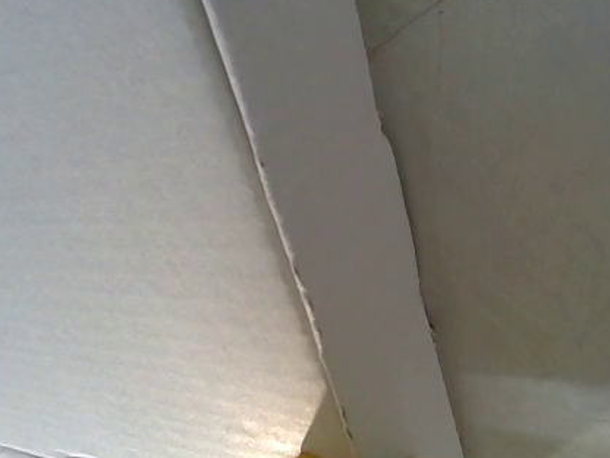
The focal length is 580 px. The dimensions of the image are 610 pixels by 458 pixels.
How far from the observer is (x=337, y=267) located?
0.259ft

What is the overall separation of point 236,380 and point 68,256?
0.039m

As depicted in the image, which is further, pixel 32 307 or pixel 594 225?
pixel 32 307

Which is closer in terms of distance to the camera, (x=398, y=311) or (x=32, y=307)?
(x=398, y=311)

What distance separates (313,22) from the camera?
0.243ft

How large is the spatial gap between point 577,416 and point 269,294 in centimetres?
5.7

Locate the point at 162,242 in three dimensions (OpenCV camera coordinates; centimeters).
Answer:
(-2.2, 0.2, 9.1)

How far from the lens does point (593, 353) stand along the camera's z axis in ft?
0.281

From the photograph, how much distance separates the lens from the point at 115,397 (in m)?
0.132

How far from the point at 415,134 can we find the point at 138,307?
5.8cm

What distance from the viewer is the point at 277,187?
7.3 cm

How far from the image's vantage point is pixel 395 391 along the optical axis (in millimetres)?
88

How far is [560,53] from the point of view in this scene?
71mm

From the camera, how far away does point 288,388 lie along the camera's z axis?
92 millimetres

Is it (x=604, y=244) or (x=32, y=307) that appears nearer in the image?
(x=604, y=244)

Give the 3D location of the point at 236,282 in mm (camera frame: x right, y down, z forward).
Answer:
(-10, 8, 86)

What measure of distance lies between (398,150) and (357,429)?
0.042 metres

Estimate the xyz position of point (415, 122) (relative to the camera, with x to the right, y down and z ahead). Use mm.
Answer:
(16, -16, 85)

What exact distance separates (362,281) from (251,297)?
0.055ft

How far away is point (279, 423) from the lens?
99 millimetres
